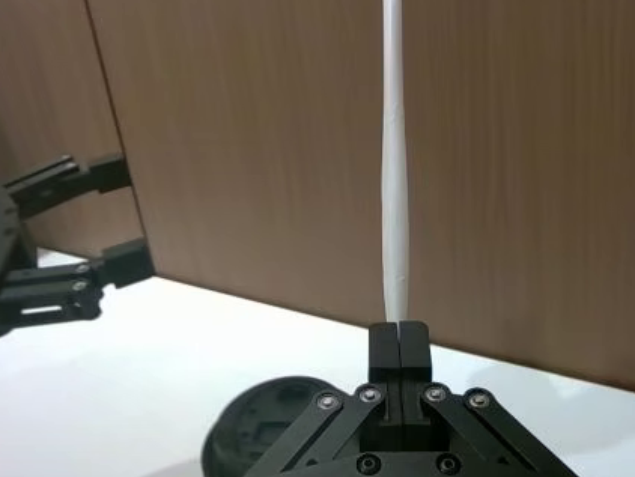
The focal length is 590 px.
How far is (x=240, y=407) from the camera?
0.332m

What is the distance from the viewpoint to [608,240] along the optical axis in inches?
16.04

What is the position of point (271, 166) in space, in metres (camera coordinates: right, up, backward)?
(-0.043, 0.070, -0.569)

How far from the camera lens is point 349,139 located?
50.2 centimetres

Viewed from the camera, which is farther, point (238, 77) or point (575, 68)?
point (238, 77)

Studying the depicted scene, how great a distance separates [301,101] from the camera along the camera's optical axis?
515 millimetres

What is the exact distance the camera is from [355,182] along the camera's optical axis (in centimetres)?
51.8

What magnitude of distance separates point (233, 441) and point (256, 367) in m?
0.242

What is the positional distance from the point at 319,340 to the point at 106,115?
1.185 ft

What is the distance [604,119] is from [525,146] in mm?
57

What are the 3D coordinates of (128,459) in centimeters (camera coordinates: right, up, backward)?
(-14.3, -16.8, -47.0)

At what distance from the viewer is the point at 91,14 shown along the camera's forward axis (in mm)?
630

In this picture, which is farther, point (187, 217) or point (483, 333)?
point (187, 217)

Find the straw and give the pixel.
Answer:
[394, 155]

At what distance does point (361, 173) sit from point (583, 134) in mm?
188

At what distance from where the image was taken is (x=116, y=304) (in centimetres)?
70.0

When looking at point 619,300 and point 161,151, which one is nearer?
point 619,300

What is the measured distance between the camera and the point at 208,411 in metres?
0.505
